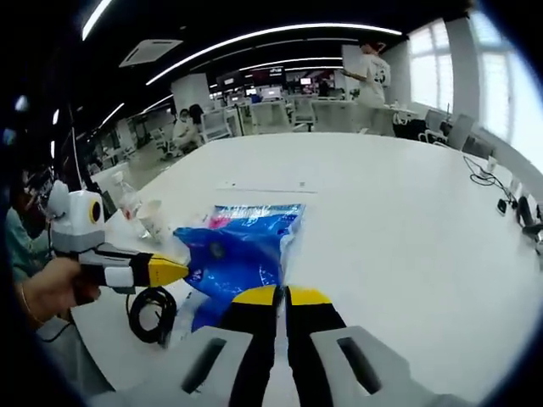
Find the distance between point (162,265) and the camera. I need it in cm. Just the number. 14.9
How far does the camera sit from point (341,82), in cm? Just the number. 468.4
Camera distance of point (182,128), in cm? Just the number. 280.9
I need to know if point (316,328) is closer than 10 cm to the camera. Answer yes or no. Yes.
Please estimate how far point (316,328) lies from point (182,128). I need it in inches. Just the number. 143.7
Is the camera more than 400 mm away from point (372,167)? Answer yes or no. Yes.
